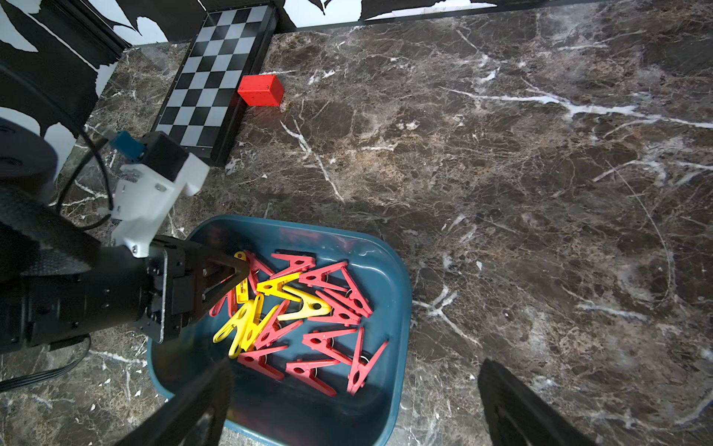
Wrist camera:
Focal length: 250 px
I'd like the distance from the camera to the red block at 260,89.

36.3cm

For my depth test, please say which of the clothespins at 308,305 and the checkered board at 208,88 is the farther object.

The checkered board

